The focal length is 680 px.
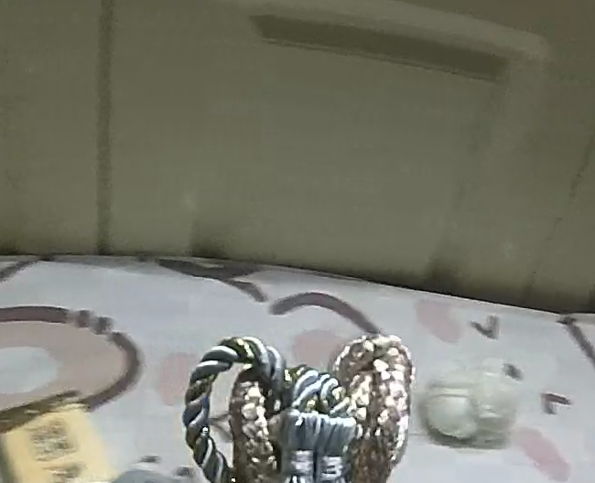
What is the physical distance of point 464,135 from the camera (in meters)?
0.47

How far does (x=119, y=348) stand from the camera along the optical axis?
45.4cm

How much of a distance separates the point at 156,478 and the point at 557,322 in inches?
15.00

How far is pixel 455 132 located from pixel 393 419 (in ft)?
1.19

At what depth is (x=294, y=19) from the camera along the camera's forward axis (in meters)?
0.42

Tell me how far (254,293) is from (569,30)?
0.981 feet

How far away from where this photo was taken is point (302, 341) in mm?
488

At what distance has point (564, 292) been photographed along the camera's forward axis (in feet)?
1.88

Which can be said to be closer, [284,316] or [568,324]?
[284,316]

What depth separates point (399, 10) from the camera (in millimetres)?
416

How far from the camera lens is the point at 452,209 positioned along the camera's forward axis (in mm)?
517

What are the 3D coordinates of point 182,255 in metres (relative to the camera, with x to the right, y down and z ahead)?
(-0.090, 0.010, 0.531)

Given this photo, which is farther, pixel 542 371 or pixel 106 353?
pixel 542 371

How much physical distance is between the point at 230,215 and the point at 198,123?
8.2cm

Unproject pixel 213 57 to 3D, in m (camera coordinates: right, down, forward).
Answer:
(-0.053, -0.121, 0.432)

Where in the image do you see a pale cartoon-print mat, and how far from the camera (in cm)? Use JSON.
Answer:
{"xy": [594, 435], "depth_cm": 46.7}

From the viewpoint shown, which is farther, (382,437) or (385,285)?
(385,285)

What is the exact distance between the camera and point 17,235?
50.7cm

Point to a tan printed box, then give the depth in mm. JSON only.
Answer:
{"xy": [54, 458], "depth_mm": 345}
